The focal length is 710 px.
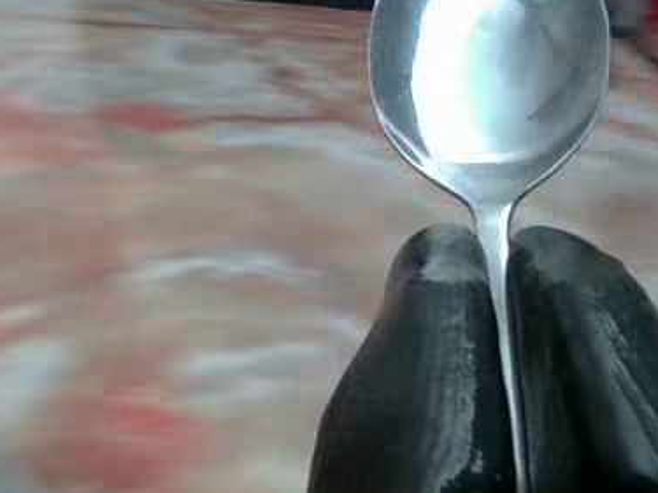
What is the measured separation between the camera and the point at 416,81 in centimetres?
12.3

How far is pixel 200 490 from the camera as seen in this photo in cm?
19.5

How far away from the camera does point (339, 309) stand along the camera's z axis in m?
0.270

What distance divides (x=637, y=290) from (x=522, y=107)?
0.052 metres

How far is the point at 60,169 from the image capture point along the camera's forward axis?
36.9cm

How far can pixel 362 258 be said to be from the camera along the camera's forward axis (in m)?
0.305

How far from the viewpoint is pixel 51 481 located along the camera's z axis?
0.195 m

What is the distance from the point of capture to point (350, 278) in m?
0.290

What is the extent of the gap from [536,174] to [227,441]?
13.5 centimetres

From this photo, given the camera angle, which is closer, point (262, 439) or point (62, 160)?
point (262, 439)

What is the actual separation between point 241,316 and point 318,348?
3.4 cm

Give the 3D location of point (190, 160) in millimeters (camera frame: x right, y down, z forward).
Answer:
(-74, -46, 388)

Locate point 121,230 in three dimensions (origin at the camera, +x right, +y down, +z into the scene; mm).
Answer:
(-90, -7, 317)

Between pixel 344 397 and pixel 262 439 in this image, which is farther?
pixel 262 439

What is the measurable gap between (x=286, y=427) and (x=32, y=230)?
16.2 cm

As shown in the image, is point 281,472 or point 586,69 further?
point 281,472

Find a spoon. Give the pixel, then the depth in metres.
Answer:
(488, 34), 0.120 metres

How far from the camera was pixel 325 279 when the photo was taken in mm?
288
